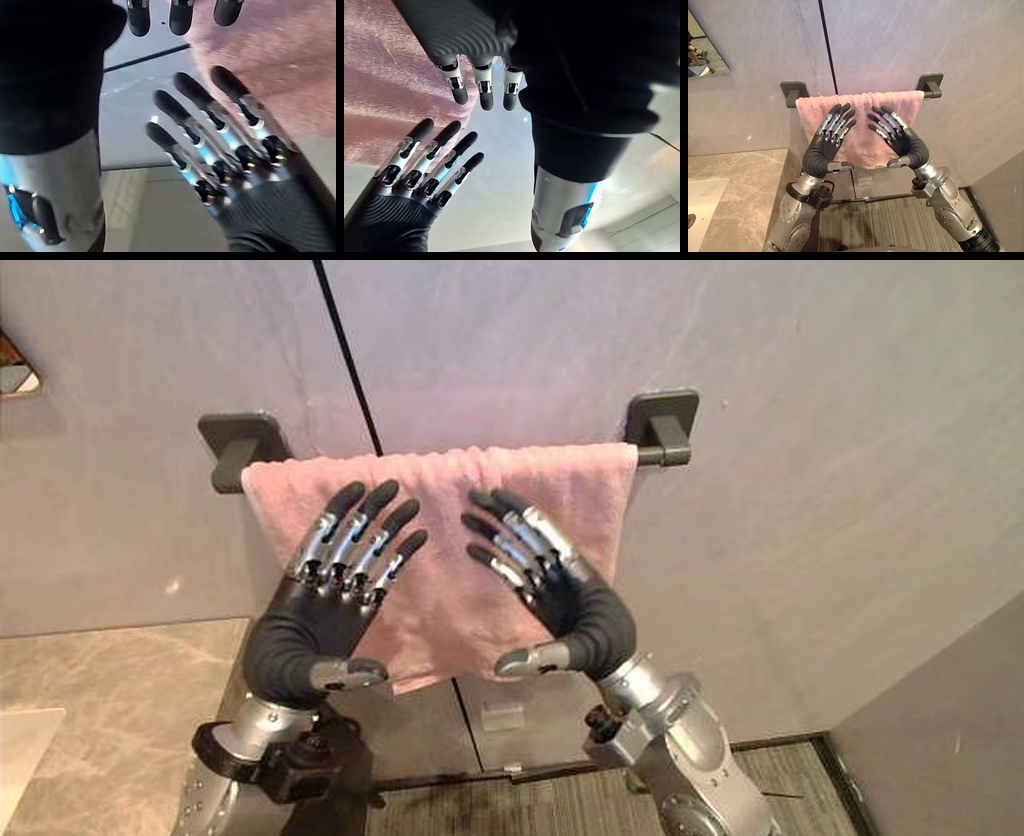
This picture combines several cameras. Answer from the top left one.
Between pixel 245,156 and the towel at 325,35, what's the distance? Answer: Straight line: 10.0 centimetres.
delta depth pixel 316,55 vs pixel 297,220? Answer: About 3.7 centimetres.
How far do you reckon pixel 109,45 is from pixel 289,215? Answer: Best guess: 15.7 centimetres.
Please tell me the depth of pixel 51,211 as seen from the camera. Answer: Close to 7.7 centimetres.
